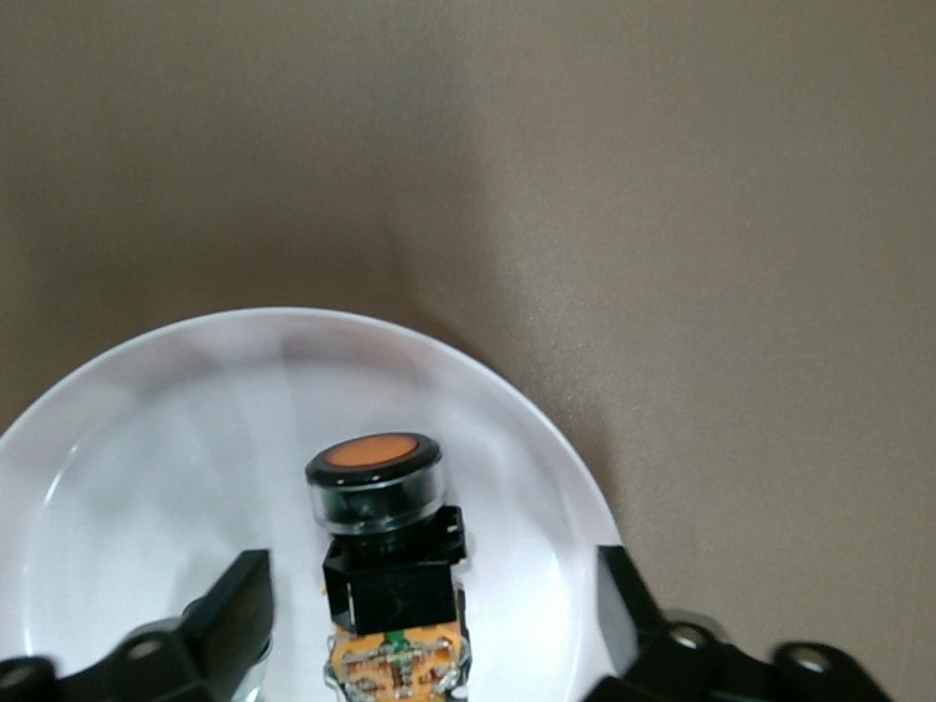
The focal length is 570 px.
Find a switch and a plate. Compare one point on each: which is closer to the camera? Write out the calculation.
Switch: pixel (385, 503), depth ≈ 12.5 cm
Plate: pixel (160, 438), depth ≈ 14.9 cm
Comparison: 12.5 < 14.9
Answer: switch
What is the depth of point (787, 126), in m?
0.160
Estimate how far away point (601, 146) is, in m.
0.158
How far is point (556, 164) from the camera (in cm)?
15.8
